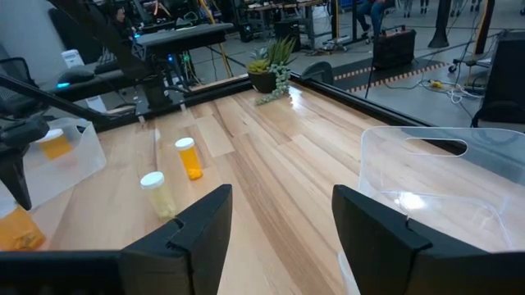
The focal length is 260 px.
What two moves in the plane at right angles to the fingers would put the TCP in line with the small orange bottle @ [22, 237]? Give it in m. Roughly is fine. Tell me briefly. Adjust 0.30 m left and 0.16 m down.
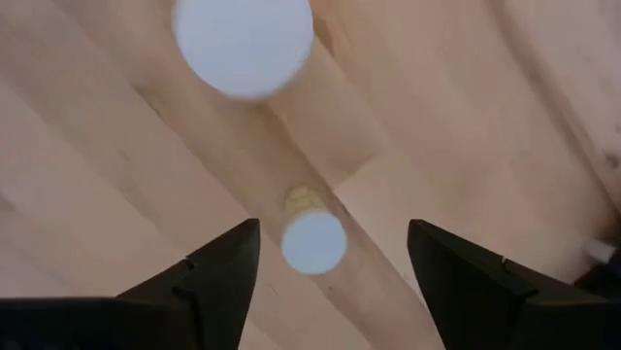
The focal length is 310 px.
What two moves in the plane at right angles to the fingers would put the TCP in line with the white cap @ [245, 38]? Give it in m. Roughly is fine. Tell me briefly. Adjust 0.03 m left and 0.06 m up.
